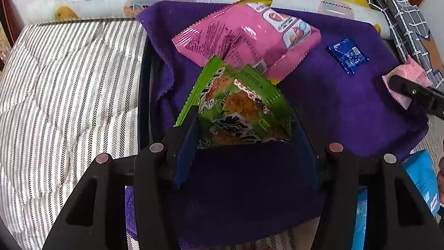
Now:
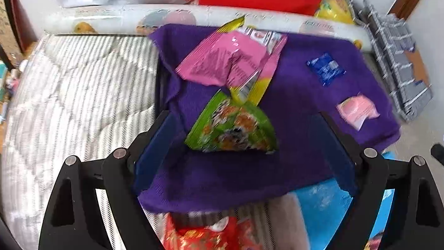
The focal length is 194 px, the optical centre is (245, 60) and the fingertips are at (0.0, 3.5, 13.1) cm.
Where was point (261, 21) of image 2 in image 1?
out of view
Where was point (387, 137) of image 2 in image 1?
[417, 133]
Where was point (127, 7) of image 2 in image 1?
out of view
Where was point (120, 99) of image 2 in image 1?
[101, 96]
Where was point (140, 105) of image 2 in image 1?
[126, 103]
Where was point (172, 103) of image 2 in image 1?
[166, 99]
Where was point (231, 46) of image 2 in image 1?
[234, 22]
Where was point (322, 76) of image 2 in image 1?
[346, 63]
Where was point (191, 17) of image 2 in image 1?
out of view
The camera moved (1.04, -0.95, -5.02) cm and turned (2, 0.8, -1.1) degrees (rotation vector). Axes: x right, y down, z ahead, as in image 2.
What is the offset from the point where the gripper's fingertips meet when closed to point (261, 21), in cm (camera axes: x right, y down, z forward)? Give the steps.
Match in image 1: out of view, so can't triangulate
Depth by eye ≈ 28.1 cm
Right of the camera = (x - centre x) × depth / focal length = (261 - 245) × 28.1 / 194 = 2.3 cm
Down from the camera = (y - centre y) × depth / focal length = (21 - 60) × 28.1 / 194 = -5.6 cm
From the fingertips = (right, down, depth) - fingertips = (2.3, -5.6, 28.1) - (0.0, 3.5, 13.1) = (2.3, -9.1, 15.0) cm
Between the fingers? no
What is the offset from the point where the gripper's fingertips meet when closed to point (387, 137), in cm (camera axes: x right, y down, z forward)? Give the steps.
Match in image 1: (417, 133)
Lens distortion: too large to triangulate
Depth by eye ≈ 21.4 cm
Right of the camera ≈ 21.1 cm
Down from the camera ≈ 11.4 cm
From the fingertips = (right, down, depth) - fingertips = (21.1, 11.4, 21.4) - (0.0, 3.5, 13.1) = (21.1, 7.9, 8.3) cm
Between the fingers? no
